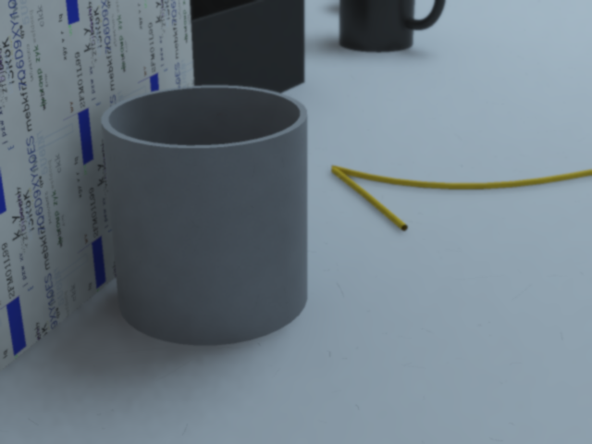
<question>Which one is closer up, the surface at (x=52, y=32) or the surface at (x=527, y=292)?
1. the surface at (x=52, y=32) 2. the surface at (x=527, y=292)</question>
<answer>1</answer>
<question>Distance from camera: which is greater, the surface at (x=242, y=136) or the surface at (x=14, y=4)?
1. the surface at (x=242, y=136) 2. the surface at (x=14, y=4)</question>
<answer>1</answer>
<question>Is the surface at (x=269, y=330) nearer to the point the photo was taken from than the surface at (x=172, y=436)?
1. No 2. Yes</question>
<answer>1</answer>
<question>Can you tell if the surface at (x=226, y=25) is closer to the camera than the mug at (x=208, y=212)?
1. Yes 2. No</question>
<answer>2</answer>
